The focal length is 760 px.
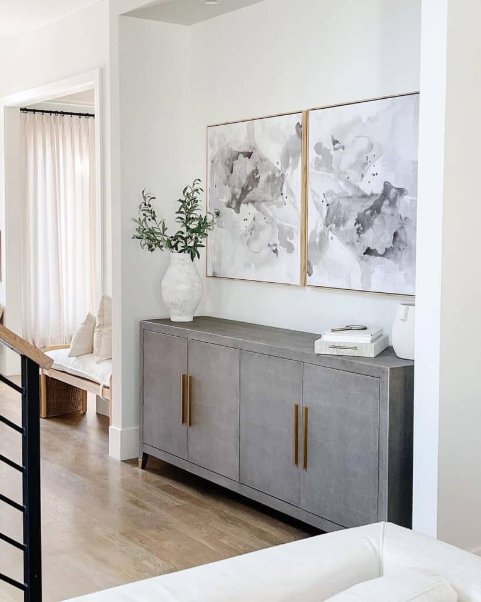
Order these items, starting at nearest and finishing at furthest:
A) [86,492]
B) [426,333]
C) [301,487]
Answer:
[426,333], [301,487], [86,492]

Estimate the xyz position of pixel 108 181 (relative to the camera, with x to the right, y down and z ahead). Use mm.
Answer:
(-897, -815, 5211)

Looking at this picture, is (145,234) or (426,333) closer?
(426,333)

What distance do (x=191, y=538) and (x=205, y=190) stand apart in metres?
2.08

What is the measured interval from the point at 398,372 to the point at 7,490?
7.21ft

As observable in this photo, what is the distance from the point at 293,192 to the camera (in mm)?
3920

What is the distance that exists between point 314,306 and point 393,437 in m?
1.10

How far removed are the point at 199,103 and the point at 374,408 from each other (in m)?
2.40

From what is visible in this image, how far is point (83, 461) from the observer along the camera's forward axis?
449cm

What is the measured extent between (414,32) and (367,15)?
0.30 meters

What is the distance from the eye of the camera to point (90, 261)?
753 cm

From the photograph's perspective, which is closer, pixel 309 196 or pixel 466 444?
pixel 466 444

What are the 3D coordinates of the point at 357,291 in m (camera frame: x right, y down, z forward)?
(0.55, -0.04, 3.61)

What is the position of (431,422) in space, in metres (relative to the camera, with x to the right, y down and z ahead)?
(0.69, 0.44, 2.76)

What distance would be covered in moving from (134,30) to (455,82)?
2307mm

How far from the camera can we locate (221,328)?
4.01m

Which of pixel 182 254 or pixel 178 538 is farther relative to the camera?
pixel 182 254

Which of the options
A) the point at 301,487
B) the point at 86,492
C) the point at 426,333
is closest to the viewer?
the point at 426,333

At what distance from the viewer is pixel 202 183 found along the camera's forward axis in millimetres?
4586

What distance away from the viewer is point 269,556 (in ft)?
4.88

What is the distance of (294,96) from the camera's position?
391cm

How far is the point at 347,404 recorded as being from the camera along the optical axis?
3.06 meters

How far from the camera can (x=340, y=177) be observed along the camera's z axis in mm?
3635
